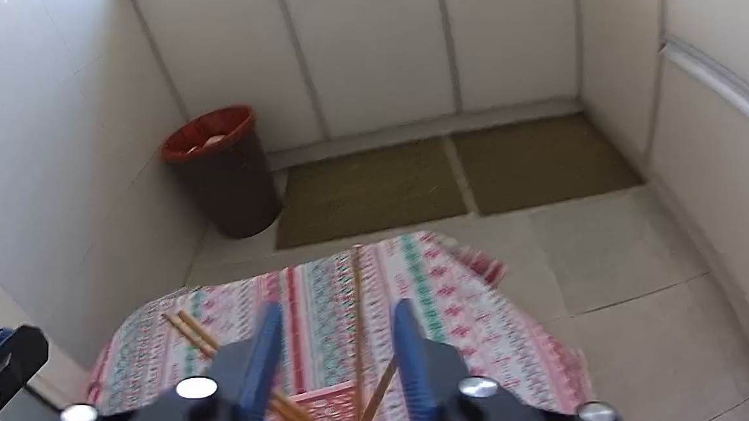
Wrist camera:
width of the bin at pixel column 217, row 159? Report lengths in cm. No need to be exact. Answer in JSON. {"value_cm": 22}
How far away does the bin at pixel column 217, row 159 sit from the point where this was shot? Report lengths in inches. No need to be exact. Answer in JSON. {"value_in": 36}
